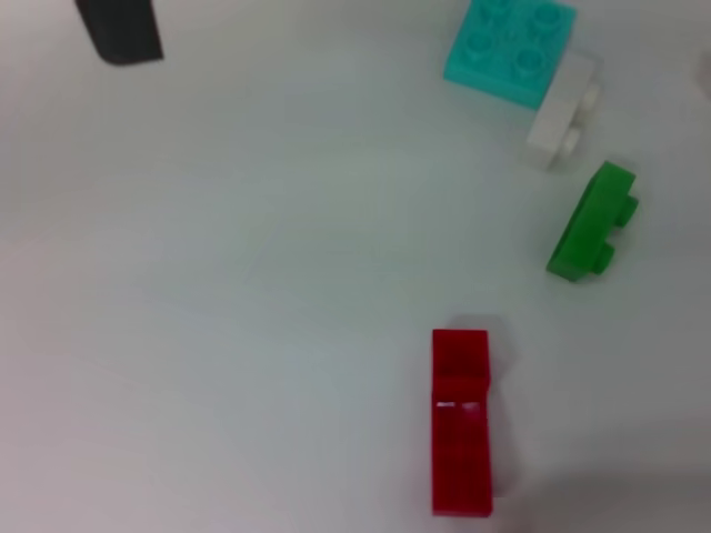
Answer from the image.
distance to the spot at pixel (x=142, y=167) minus distance to the long red block located at (x=460, y=422): 33 millimeters
camera range to the green block located at (x=593, y=221): 190 millimeters
sensor-to-spot at pixel (x=24, y=449) distance: 196 millimeters
dist the green block located at (x=593, y=221) to the long red block located at (x=460, y=422): 67 millimeters
measured distance the spot at pixel (x=142, y=167) to the spot at pixel (x=44, y=393): 75 millimeters
